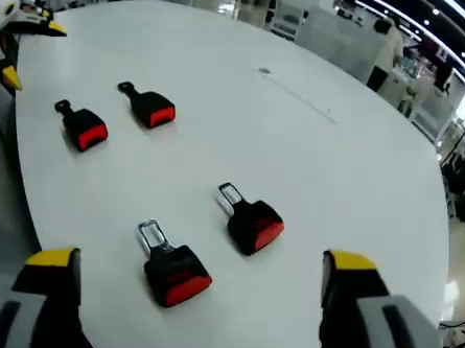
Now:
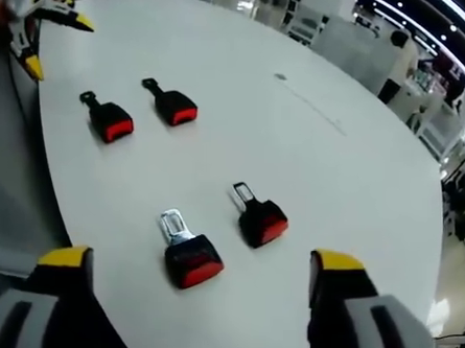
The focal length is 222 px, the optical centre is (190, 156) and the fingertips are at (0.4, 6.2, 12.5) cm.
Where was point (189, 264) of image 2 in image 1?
[172, 280]
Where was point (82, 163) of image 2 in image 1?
[56, 174]
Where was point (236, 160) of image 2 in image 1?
[219, 160]
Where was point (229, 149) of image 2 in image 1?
[212, 150]
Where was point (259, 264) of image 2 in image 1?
[254, 273]
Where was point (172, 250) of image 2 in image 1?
[153, 264]
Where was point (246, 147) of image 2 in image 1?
[230, 147]
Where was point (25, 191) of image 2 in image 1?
[4, 209]
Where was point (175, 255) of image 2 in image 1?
[155, 270]
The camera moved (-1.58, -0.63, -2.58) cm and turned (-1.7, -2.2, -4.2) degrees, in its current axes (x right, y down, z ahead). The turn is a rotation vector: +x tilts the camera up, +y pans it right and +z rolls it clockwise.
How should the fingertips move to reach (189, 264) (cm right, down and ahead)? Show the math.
Match in image 1: (172, 280)
Lens distortion: too large to triangulate
Estimated depth ~ 19.5 cm
Right of the camera ~ -0.1 cm
Down from the camera ~ 10.3 cm
Offset = (right, down, depth) - fingertips = (-0.1, 10.3, 19.5) - (0.4, 6.2, 12.5) = (-0.5, 4.1, 7.0) cm
If I closed now, would that point be between the fingertips? no
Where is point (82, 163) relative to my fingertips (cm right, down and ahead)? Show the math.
Match in image 1: (56, 174)
Lens distortion: too large to triangulate
Estimated depth ~ 28.2 cm
Right of the camera ~ -15.1 cm
Down from the camera ~ 1.0 cm
Offset = (right, down, depth) - fingertips = (-15.1, 1.0, 28.2) - (0.4, 6.2, 12.5) = (-15.5, -5.2, 15.7) cm
If I closed now, would that point be between the fingertips? no
